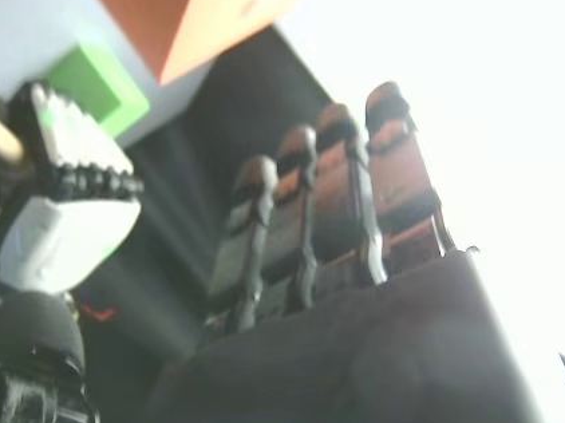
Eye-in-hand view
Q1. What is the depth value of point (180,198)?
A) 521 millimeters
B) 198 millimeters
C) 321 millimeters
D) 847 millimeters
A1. D

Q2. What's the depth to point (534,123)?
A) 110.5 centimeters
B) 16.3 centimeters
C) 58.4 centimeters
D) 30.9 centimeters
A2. C

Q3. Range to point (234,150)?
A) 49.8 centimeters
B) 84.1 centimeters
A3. B

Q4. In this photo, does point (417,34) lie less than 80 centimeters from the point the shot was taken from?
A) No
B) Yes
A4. B

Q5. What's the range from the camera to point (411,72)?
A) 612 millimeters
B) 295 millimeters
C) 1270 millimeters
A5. A

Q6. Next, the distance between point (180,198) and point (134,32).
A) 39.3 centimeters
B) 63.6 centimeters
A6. B

